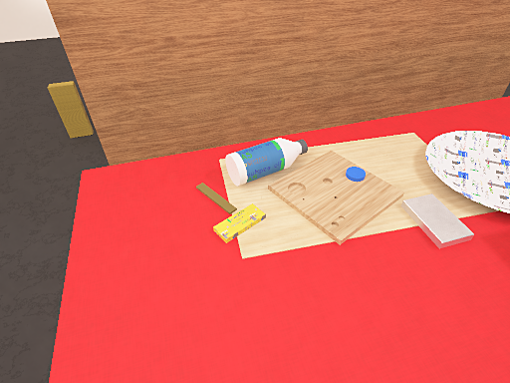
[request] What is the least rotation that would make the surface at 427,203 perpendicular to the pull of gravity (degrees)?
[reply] 0°
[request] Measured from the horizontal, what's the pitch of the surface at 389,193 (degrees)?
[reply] 1°
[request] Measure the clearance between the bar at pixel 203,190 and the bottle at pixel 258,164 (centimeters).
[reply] 4cm
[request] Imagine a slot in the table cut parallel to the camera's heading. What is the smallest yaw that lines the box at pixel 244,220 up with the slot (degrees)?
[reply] 50°
